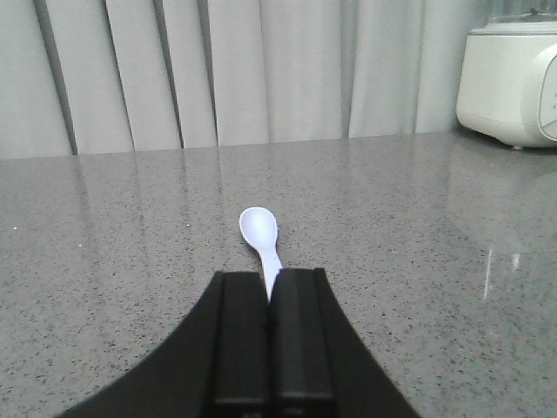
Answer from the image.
How much distance separates the camera from the point at 263,374? -> Depth: 75 mm.
How much distance separates the camera from the point at 420,27? -> Depth: 741 mm.
How much distance separates the camera from the point at 49,373? -> Depth: 271 mm.
